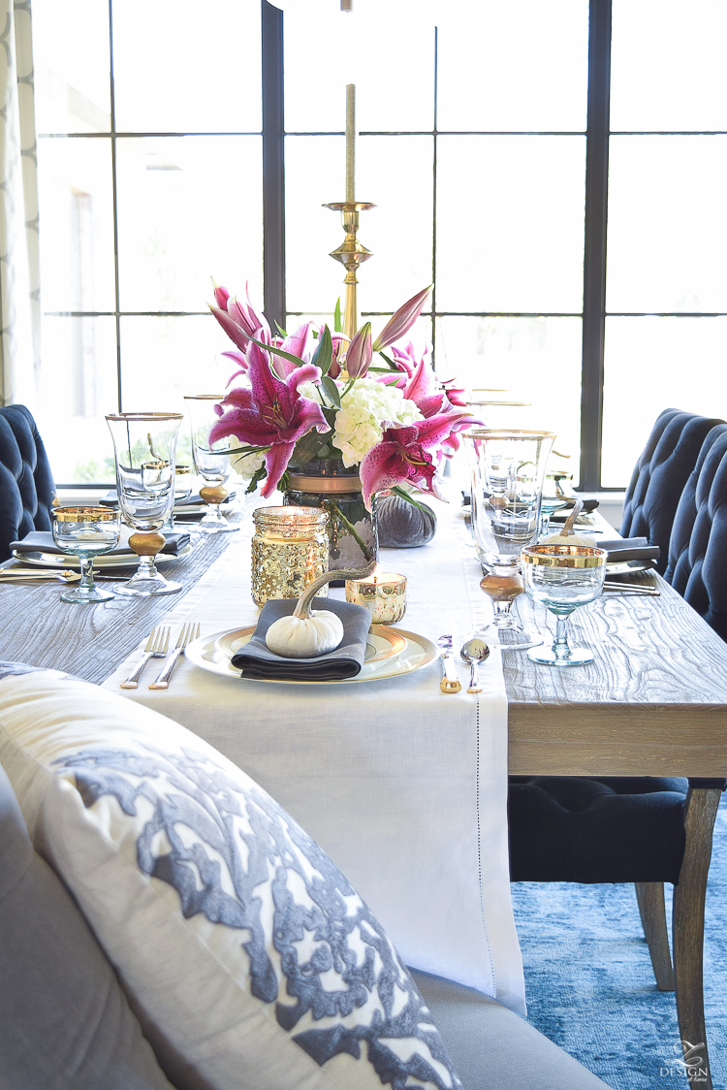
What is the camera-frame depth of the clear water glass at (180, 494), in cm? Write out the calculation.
Edge pixels: (186, 464), (172, 530)
Actual size across the view ≈ 14.6 cm
Size in pixels = √((186 − 172)² + (530 − 464)²) = 67 px
Focal length ≈ 1000 px
Distance from the camera = focal length × actual size ÷ size in pixels = 1000 × 14.6 ÷ 67 = 217.9 cm
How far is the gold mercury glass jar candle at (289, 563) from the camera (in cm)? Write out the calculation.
Edge pixels: (289, 505), (289, 597)
Actual size across the view ≈ 11.9 cm
Size in pixels = 597 − 505 = 92 px
Distance from the camera = focal length × actual size ÷ size in pixels = 1000 × 11.9 ÷ 92 = 129.3 cm
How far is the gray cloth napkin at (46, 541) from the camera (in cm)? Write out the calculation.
Edge pixels: (11, 542), (188, 543)
Actual size across the view ≈ 31.0 cm
Size in pixels = √((188 − 11)² + (543 − 542)²) = 177 px
Distance from the camera = focal length × actual size ÷ size in pixels = 1000 × 31.0 ÷ 177 = 175.1 cm
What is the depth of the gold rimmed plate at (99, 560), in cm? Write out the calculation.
Edge pixels: (18, 560), (190, 553)
Actual size across the view ≈ 28.6 cm
Size in pixels = √((190 − 18)² + (560 − 553)²) = 172 px
Distance from the camera = focal length × actual size ÷ size in pixels = 1000 × 28.6 ÷ 172 = 166.3 cm
